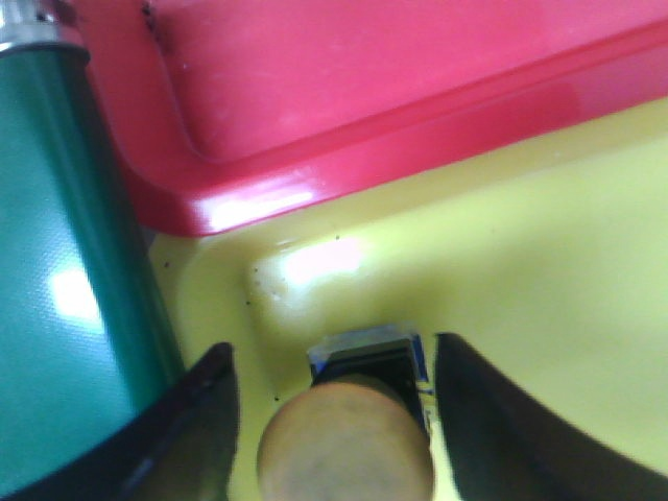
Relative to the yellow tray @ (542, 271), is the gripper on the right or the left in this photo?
left

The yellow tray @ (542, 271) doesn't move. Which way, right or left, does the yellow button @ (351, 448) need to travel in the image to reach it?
right

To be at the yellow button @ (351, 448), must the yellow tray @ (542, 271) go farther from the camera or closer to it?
closer

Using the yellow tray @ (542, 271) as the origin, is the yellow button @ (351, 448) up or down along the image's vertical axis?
down

